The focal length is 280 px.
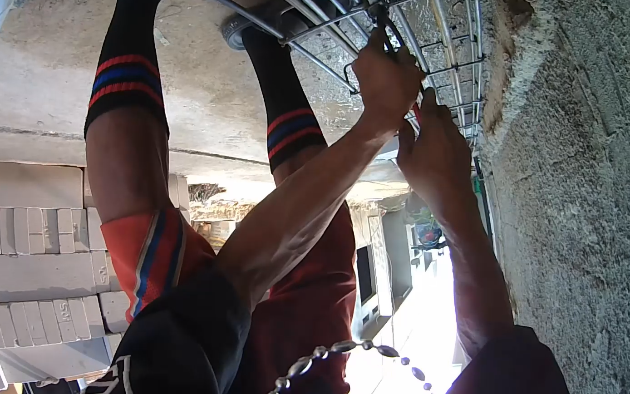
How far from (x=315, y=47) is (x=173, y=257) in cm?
57.1

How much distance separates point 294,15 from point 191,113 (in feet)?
1.782

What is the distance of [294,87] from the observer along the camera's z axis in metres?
0.444

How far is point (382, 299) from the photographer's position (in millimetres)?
6619

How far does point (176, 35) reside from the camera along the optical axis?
43.2 cm

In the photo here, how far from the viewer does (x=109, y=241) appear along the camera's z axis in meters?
0.190

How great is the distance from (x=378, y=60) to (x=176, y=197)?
142.3 cm

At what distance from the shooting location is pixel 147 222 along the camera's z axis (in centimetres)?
18.8

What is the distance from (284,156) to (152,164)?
234 millimetres

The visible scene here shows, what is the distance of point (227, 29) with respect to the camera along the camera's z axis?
439mm

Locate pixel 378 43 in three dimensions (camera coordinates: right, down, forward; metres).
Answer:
(0.079, -0.176, 0.286)

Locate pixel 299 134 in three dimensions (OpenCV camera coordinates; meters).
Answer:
(-0.022, -0.093, 0.415)

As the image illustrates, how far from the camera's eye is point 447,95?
97.0cm

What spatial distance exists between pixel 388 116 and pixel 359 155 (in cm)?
5.1

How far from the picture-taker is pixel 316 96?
862mm

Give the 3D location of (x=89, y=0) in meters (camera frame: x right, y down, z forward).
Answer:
(-0.354, -0.320, 0.253)

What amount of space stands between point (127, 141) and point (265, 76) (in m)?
0.318

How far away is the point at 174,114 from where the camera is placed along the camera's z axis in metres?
0.777
